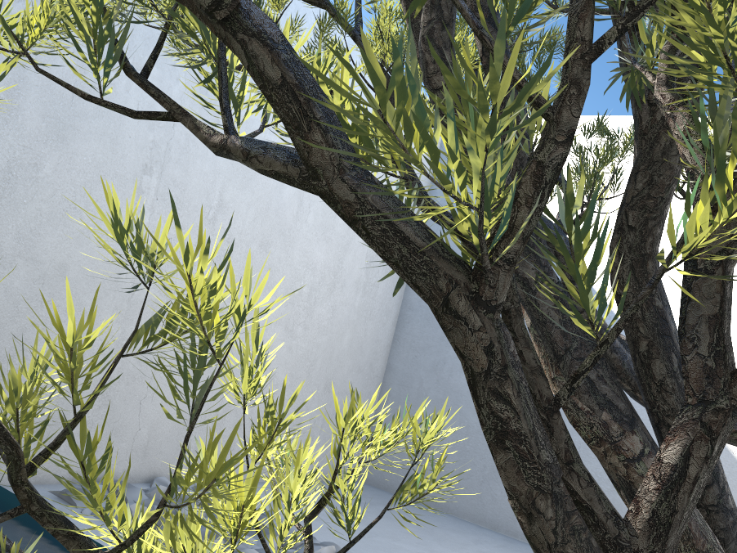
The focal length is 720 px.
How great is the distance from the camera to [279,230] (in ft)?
13.5

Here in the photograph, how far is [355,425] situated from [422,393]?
4.71 metres

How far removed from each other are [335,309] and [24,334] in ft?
6.79

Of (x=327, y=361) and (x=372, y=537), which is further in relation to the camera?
(x=327, y=361)

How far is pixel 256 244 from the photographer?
400 cm

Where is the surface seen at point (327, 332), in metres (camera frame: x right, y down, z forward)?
(-0.26, 0.36, 4.61)

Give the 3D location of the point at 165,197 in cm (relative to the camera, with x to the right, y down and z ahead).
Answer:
(-96, -37, 346)

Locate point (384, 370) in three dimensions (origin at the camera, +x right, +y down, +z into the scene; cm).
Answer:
(12, 68, 521)

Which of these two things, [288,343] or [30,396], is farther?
[288,343]

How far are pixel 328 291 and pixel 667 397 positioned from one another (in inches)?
161

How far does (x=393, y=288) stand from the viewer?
516 cm

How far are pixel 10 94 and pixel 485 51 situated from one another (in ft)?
8.90

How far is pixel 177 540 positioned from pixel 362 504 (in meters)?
4.09

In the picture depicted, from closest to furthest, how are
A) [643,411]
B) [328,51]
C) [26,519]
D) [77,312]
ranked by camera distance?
[328,51]
[26,519]
[77,312]
[643,411]

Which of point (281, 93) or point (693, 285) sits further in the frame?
point (693, 285)

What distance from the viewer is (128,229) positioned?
11.9 inches

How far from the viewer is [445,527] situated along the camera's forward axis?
14.0 ft

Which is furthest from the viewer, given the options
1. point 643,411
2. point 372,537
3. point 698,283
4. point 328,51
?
point 643,411

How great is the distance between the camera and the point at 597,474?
425 centimetres

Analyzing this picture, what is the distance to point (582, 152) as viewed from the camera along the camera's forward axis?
118cm

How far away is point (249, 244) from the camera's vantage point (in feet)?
13.0

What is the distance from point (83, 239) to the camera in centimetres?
314

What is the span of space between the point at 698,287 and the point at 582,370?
0.05 meters
